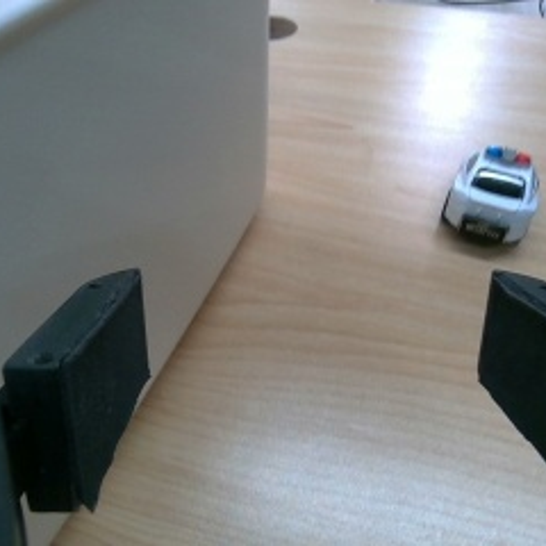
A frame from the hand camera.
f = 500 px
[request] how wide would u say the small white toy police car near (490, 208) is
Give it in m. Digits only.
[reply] 0.040
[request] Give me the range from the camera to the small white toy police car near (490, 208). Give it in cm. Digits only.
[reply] 23.0
